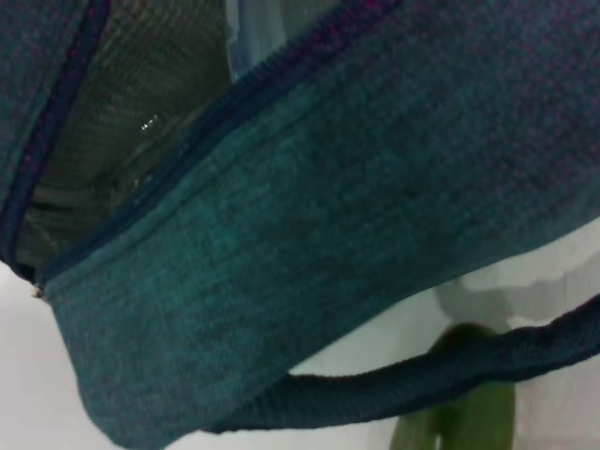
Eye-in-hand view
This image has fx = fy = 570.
the depth at pixel (2, 330)?
approx. 11.9 in
